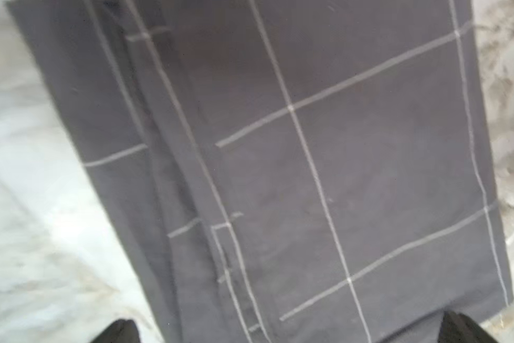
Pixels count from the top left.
Is the cloth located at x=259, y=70 sitting left or right of the fingertips?
Options: right | left

left

